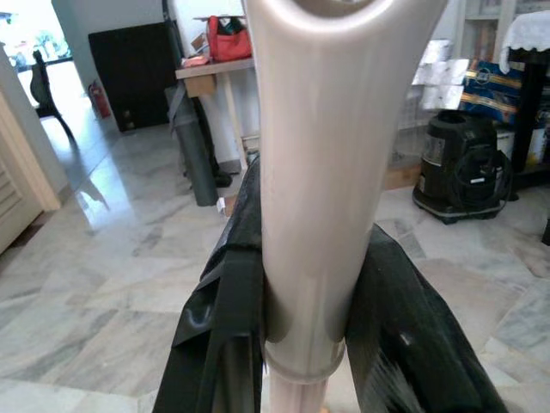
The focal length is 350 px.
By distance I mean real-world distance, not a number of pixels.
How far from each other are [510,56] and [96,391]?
5.651 ft

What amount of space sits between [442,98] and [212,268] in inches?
60.02

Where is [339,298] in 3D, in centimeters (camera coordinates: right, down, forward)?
(1.2, 1.9, 7.1)

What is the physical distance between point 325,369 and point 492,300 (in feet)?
3.814

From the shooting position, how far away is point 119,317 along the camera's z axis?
1.193m

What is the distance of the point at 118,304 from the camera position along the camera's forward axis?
1.255 meters

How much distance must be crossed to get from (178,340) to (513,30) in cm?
156.4

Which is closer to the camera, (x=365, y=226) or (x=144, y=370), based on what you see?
(x=365, y=226)

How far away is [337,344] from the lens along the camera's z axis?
0.084 metres

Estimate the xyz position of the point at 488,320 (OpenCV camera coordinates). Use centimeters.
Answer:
(59.2, 32.5, 99.2)

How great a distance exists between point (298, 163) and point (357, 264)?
0.025 meters

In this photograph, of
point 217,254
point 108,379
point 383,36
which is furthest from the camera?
point 108,379

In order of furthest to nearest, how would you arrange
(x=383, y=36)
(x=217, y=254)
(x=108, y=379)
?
(x=108, y=379), (x=217, y=254), (x=383, y=36)

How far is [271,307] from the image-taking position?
0.247ft

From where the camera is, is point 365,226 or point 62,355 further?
point 62,355

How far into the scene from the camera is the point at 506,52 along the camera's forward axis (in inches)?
49.54

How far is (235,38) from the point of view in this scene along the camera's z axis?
1459mm

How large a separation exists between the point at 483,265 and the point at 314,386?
4.180ft

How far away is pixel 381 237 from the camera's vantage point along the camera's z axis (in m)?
0.076

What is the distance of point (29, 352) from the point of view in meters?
1.114

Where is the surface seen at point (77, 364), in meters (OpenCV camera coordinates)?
(-0.610, 0.476, 1.047)

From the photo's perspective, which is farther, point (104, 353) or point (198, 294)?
point (104, 353)

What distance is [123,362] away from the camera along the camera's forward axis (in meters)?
1.028
